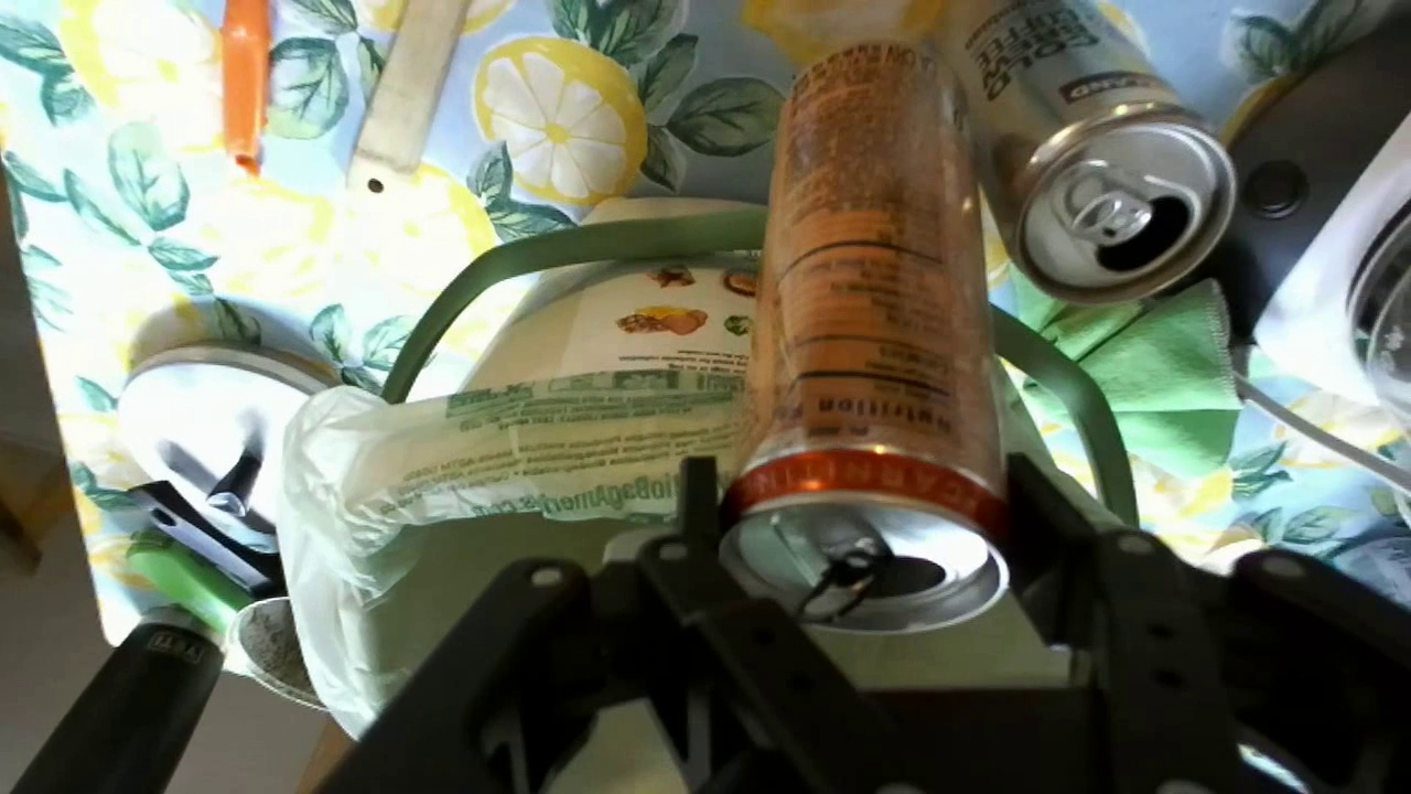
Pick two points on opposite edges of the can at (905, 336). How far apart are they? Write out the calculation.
Physical span ~ 4.7 cm
Edges: (752, 342), (988, 333)
Span in the image = sqrt((988 - 752)**2 + (342 - 333)**2) = 236 px
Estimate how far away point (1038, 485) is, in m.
0.146
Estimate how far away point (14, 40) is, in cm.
35.5
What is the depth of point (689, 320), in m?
0.280
